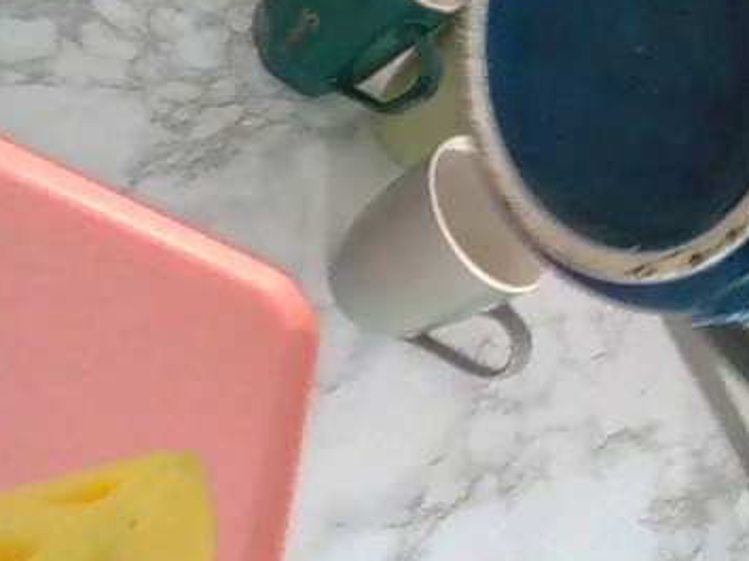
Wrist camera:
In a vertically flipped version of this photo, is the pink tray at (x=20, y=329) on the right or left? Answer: Left
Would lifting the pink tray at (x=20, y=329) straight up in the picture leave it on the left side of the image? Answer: Yes
